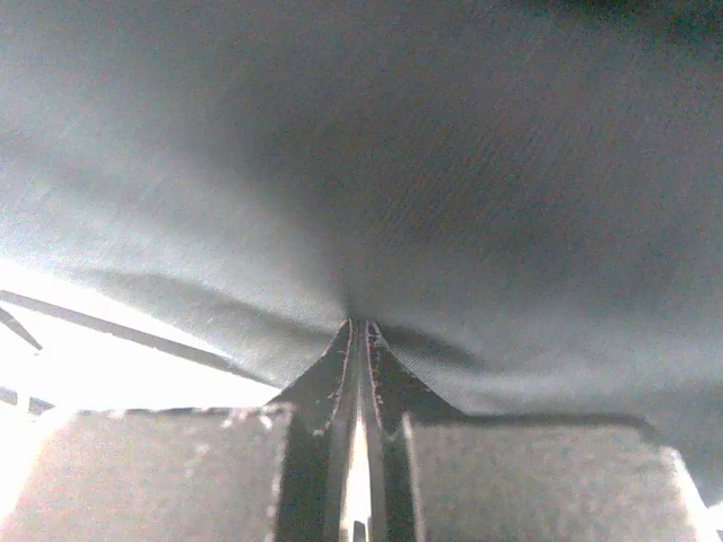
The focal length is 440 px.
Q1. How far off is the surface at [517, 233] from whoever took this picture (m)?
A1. 0.148

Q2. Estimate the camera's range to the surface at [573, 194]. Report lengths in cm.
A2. 13.7

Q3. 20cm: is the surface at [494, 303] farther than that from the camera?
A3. nope

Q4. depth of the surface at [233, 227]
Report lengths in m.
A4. 0.170

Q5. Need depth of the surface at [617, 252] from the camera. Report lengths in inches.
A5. 5.8

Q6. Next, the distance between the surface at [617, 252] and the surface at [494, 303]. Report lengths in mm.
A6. 45

